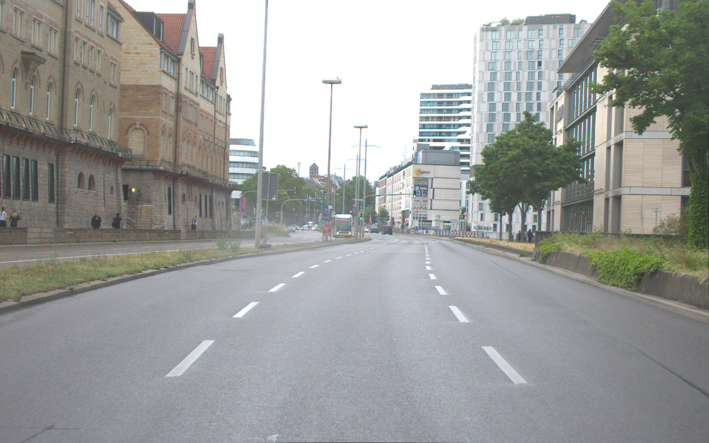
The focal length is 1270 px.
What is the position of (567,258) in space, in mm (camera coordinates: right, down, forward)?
(6151, 1175, 36177)

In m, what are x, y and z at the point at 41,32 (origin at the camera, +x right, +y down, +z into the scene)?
(-17.54, -10.38, 71.55)

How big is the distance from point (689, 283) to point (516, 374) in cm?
965

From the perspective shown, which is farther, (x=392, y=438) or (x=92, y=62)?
(x=92, y=62)

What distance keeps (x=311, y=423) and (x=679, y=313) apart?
11.5 metres

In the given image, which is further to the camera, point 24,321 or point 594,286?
point 594,286

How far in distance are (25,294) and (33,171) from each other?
53.9 meters

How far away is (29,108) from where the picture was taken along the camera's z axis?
230ft

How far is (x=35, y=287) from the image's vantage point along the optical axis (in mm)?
19558

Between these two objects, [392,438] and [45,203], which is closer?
[392,438]

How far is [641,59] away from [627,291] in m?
13.9

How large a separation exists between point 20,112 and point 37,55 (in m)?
3.70

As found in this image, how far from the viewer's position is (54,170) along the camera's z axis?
7443 centimetres

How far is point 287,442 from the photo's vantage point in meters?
8.26

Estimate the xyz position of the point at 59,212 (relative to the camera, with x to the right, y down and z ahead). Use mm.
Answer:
(-17394, -256, 75210)

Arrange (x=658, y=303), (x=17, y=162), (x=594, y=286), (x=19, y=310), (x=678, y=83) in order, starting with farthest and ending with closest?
1. (x=17, y=162)
2. (x=678, y=83)
3. (x=594, y=286)
4. (x=658, y=303)
5. (x=19, y=310)

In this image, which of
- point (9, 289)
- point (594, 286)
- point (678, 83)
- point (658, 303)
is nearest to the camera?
point (9, 289)

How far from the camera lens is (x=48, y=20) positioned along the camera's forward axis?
239ft

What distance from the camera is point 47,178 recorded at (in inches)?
2885

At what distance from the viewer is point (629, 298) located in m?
22.4

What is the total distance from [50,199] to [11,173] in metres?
6.60

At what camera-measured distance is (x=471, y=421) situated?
9.09m

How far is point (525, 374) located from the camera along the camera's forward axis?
11.7m
